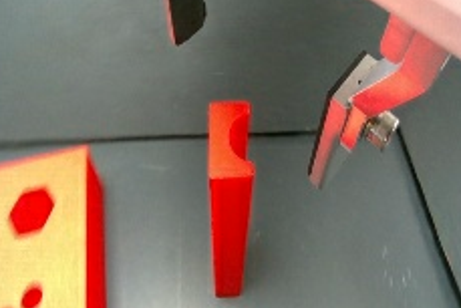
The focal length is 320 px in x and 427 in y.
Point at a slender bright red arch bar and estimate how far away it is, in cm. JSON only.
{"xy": [232, 178], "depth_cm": 15.9}
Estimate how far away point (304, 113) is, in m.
0.352
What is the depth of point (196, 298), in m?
0.278
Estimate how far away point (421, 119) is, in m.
0.343
